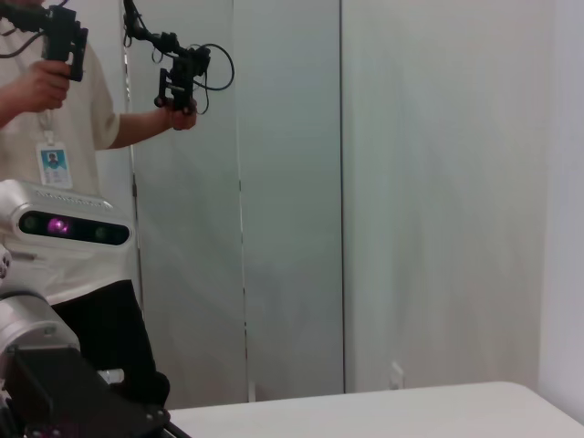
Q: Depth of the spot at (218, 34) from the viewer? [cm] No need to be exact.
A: 200 cm
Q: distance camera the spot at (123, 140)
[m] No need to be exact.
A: 1.47 m
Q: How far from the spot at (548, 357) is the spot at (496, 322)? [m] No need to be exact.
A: 0.39 m
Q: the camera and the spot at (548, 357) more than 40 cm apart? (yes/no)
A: yes
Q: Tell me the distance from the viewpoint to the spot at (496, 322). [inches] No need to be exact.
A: 44 in
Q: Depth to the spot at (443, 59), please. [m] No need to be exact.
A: 1.31 m
